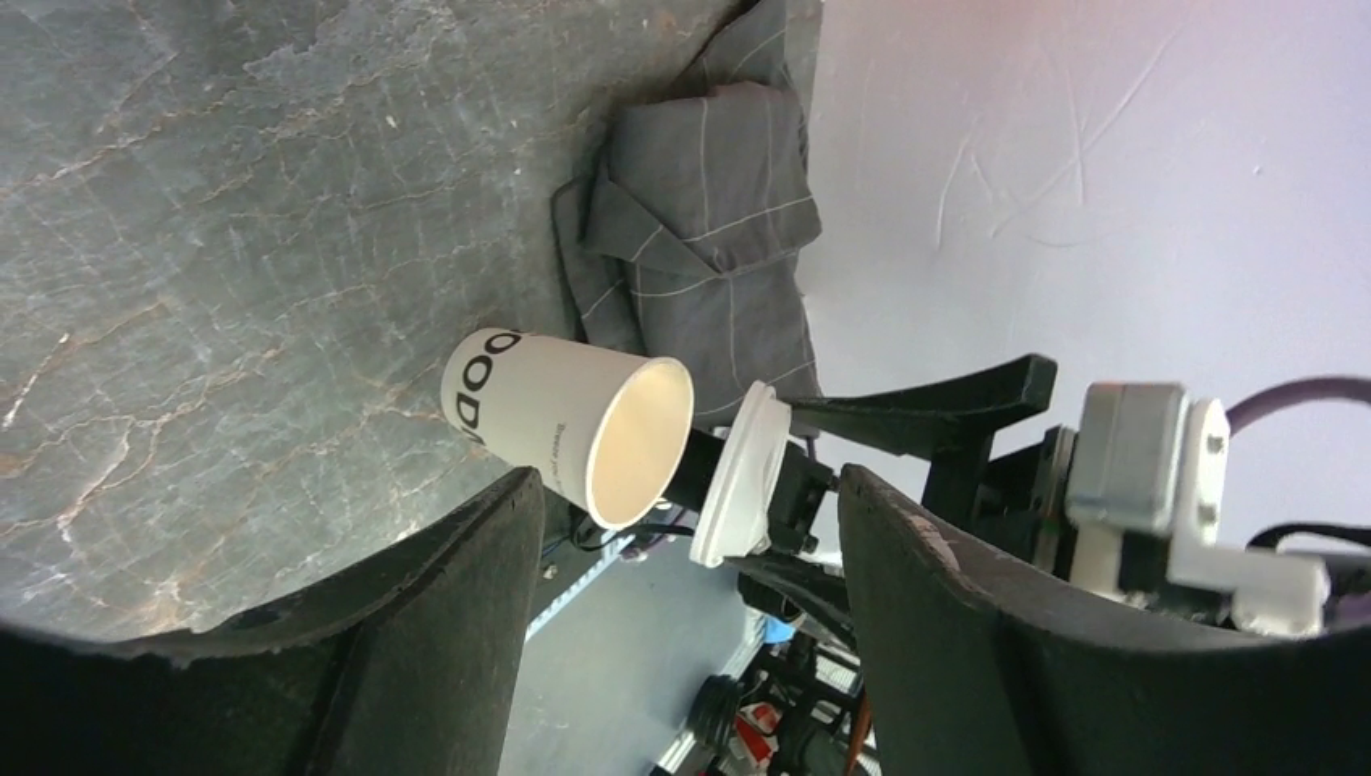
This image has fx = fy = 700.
Give me the longest visible dimension of the white lid.
Options: 11 cm | 7 cm
Answer:
7 cm
Depth estimate for the white lid, please.
Options: 28 cm | 46 cm
Answer:
28 cm
